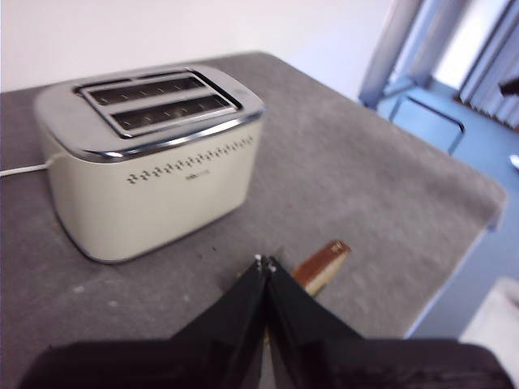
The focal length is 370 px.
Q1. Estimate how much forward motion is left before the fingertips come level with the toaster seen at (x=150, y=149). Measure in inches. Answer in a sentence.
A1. The axial distance from the jaws to the toaster seen at (x=150, y=149) is 9.7in.

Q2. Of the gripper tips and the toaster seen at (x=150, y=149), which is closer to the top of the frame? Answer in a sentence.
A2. The toaster seen at (x=150, y=149) is closer to the top edge than the gripper tips.

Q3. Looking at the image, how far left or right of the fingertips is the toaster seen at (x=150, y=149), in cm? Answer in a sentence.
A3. To be in line with the toaster seen at (x=150, y=149), the fingertips should slide 11.5cm to the left.

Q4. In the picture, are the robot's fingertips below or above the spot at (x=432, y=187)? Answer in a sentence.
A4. In the picture, the robot's fingertips are below the spot at (x=432, y=187).

